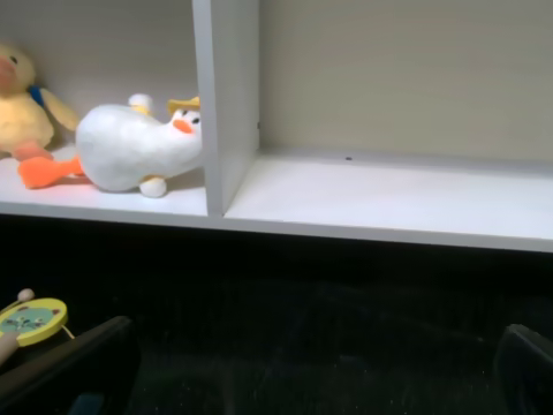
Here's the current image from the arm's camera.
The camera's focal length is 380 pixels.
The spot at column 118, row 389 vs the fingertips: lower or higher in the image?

lower

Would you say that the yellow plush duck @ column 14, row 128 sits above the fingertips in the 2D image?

yes

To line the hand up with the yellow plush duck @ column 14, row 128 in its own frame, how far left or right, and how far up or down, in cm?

left 31.3, down 3.2

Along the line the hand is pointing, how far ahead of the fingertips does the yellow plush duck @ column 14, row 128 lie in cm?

29.4

